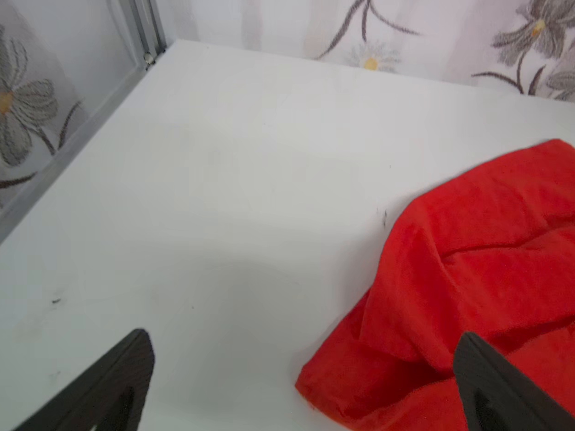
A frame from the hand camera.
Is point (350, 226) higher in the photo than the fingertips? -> Yes.
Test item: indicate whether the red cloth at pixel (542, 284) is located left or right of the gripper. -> Right.
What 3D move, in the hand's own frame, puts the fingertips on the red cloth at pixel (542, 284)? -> Right by 18.4 cm / down by 8.3 cm / forward by 10.8 cm.
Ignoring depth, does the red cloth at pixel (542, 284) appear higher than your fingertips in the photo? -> Yes.
